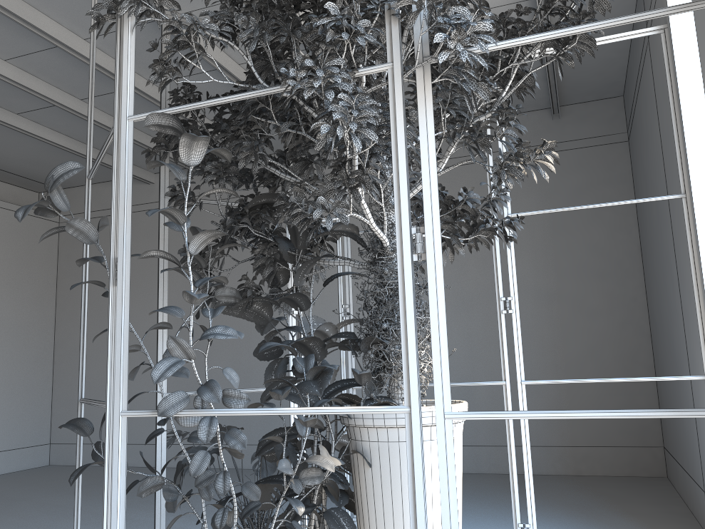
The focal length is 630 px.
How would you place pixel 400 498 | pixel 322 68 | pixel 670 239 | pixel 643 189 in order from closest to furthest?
1. pixel 322 68
2. pixel 400 498
3. pixel 670 239
4. pixel 643 189

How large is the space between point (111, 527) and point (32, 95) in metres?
6.02

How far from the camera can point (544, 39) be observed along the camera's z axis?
6.36 ft

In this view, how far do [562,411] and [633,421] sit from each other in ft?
19.3

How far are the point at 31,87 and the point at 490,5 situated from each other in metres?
4.56

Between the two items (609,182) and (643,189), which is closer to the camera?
(643,189)

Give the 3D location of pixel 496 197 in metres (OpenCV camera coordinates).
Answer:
(0.84, -0.40, 3.71)

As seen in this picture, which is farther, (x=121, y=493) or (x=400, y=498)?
(x=400, y=498)

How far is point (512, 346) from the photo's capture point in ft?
24.6

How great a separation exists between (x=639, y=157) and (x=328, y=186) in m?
5.14

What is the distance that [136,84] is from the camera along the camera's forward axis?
6.43 m

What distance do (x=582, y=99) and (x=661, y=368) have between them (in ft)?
10.6

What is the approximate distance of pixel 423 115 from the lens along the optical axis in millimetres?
2024

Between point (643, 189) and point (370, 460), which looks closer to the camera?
point (370, 460)

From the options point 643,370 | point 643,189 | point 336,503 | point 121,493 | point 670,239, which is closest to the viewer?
point 121,493

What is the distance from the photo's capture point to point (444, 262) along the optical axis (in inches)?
142

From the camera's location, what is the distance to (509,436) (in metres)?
4.11

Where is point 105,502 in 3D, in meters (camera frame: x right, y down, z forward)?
(-0.88, 0.85, 2.26)

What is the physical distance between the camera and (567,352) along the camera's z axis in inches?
287

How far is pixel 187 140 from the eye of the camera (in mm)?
2085

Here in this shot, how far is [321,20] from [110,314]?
4.28ft

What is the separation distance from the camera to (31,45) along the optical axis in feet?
19.2

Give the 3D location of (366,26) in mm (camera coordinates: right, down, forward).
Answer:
(47, -782, 2076)
